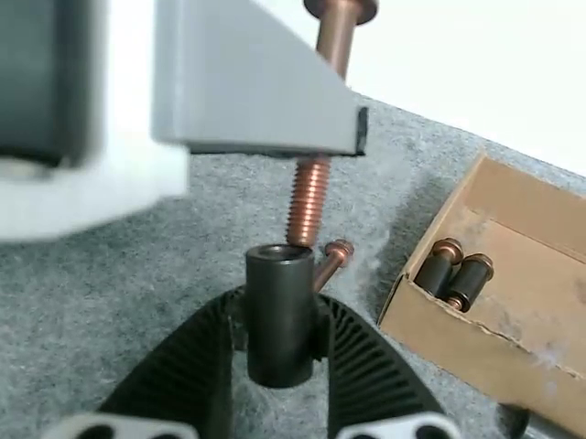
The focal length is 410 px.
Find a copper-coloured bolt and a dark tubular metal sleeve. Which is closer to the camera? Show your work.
Copper-coloured bolt: at (339, 251), depth ≈ 26.6 cm
Dark tubular metal sleeve: at (279, 301), depth ≈ 10.5 cm
Compare the depths: 10.5 < 26.6
Answer: dark tubular metal sleeve
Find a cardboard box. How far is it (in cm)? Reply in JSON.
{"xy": [517, 347], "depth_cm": 19.1}
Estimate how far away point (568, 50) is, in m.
0.382
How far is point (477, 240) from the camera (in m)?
0.316
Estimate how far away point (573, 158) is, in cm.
43.2
